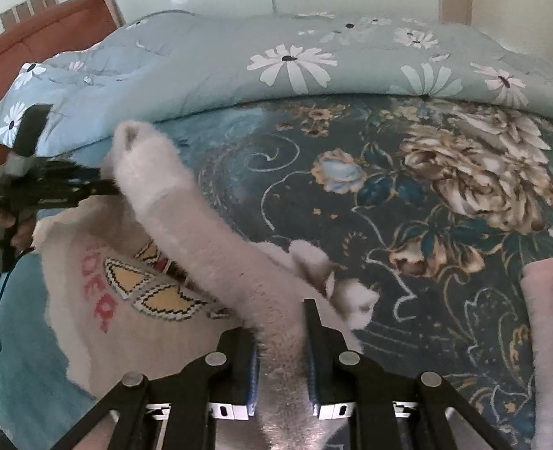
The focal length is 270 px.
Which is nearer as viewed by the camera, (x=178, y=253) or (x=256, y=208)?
(x=178, y=253)

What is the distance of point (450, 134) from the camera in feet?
1.154

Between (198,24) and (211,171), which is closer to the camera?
(211,171)

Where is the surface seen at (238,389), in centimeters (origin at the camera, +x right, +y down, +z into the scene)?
(-1.1, 4.6, 6.6)

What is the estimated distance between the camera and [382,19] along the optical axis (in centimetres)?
83.9

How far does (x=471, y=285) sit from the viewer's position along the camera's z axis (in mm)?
206

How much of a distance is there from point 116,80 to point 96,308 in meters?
0.902

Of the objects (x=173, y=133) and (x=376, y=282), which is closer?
(x=376, y=282)

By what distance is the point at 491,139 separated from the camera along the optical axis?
336 millimetres

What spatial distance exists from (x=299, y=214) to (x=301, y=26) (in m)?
0.843

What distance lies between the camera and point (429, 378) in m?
0.060

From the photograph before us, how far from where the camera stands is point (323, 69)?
44.1 cm

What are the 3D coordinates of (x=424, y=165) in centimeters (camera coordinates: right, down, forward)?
(19.4, -8.0, 31.5)

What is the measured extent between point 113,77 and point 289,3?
1.120 meters

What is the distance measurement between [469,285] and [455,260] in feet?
0.101

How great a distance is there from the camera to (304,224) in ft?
0.947

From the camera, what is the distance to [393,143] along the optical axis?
1.162ft

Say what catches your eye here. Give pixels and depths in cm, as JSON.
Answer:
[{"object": "daisy quilt", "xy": [279, 62], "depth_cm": 47.8}]
